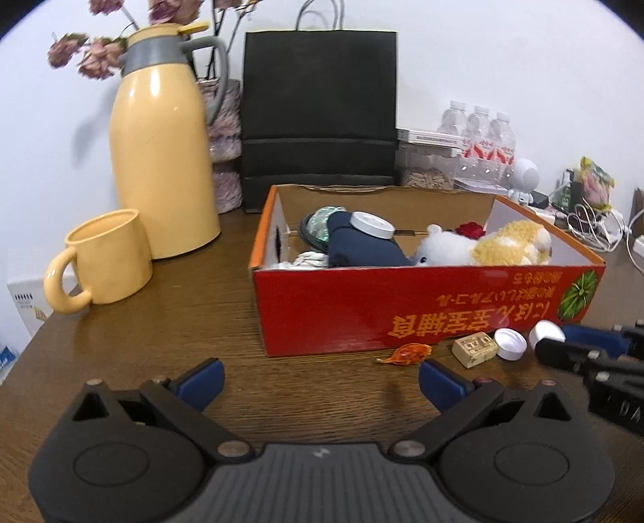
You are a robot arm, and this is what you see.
Kindly provide the distance between pixel (406,409) and pixel (166,202). In centimeters, please. about 33.1 centimetres
Kindly provide the distance between pixel (164,99) and pixel (424,419). In centimeters, please. about 39.8 centimetres
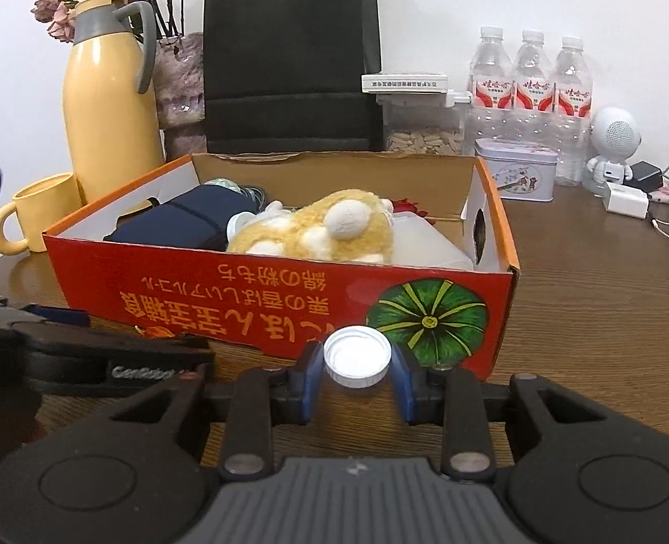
Kindly provide the distance between pixel (306,215) and pixel (291,440). In centimeters, please. about 12.1 centimetres
Kindly provide the distance between pixel (425,300) and pixel (411,119). In centimeters, please. about 34.4 centimetres
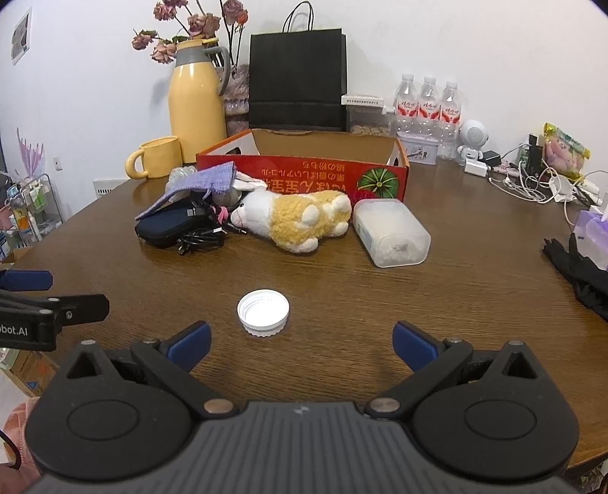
Kindly provide the distance between pixel (264,192) and pixel (498,185). In centimeters, please. about 56.0 centimetres
Kindly provide the distance between pixel (323,91) and pixel (78,165). In centimeters, please. about 132.3 centimetres
